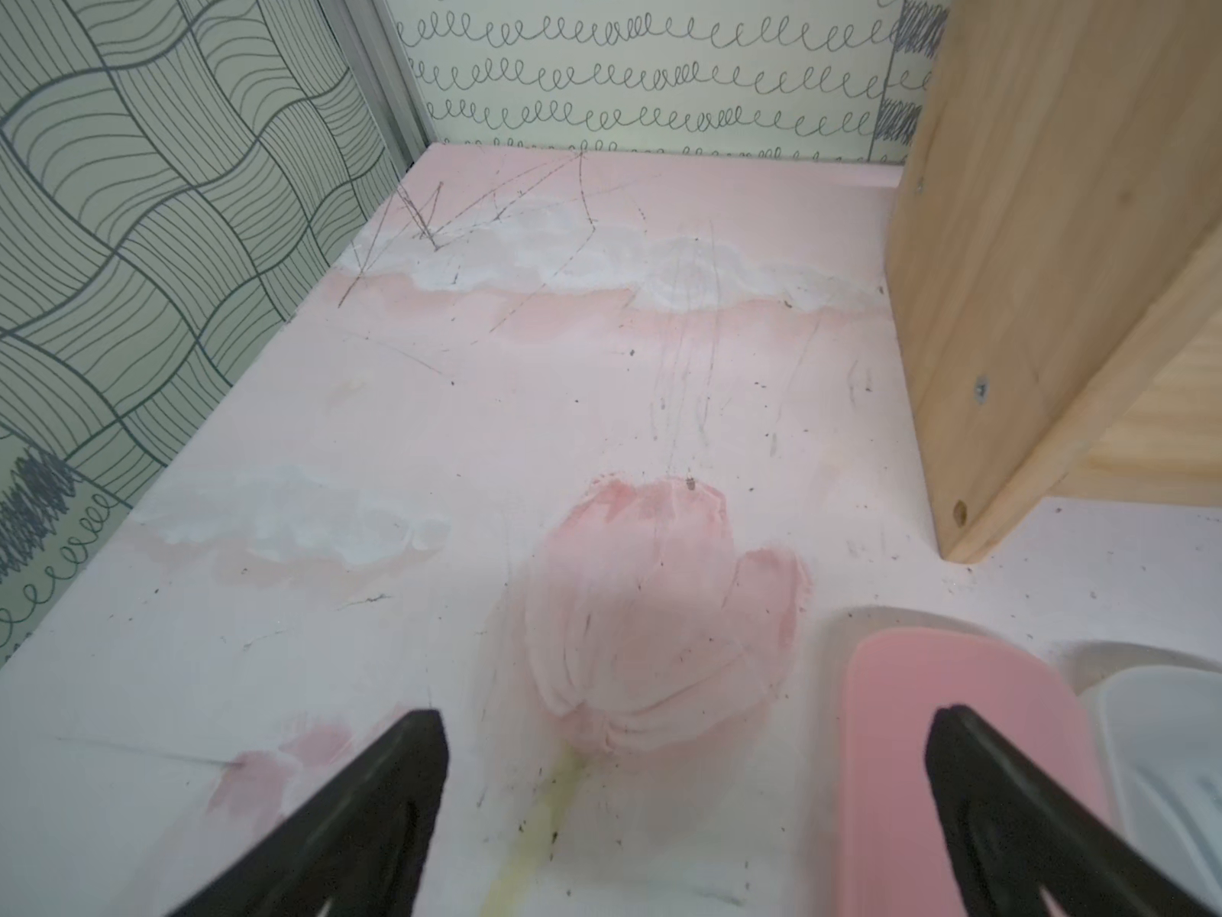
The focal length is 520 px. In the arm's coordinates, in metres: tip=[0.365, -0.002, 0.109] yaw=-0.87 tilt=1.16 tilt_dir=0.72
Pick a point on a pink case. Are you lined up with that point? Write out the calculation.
Pink case: pixel (918, 670)
Going straight down, the gripper lands at: (702, 807)
Offset right in the picture ≈ 0.079 m
Offset up in the picture ≈ 0.038 m
Picture right, in the arm's axes = (cos(yaw), sin(yaw)) = (cos(-0.87), sin(-0.87)) = (0.645, -0.764)
Picture up, in the arm's axes = (-sin(yaw), cos(yaw)) = (0.764, 0.645)
Move = offset right × picture right + offset up × picture up = 0.079 × (0.645, -0.764) + 0.038 × (0.764, 0.645) = (0.080, -0.036) m
New position = tip + move = (0.365, -0.002) + (0.080, -0.036) = (0.445, -0.038) m
Distance to move = √(0.080² + (-0.036)²) = 0.088 m
Lined up (within 0.02 m)? 0.088 ≥ 0.02, so no
